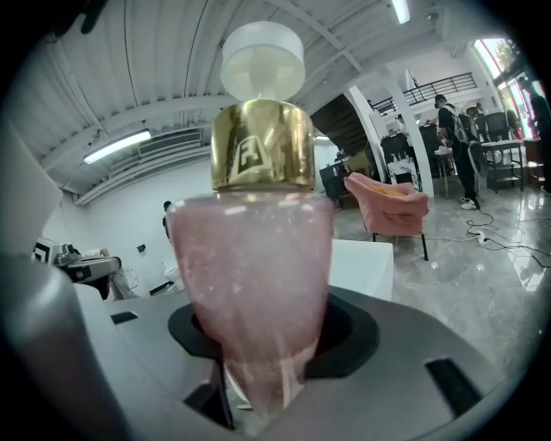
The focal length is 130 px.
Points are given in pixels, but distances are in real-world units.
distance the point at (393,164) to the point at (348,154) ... 2.02 m
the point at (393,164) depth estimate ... 1.66 m
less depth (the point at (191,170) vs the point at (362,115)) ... the point at (362,115)
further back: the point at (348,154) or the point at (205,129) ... the point at (348,154)
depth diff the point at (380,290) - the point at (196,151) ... -2.13 m
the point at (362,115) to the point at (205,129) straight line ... 3.51 m
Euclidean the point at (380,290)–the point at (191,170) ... 3.84 m
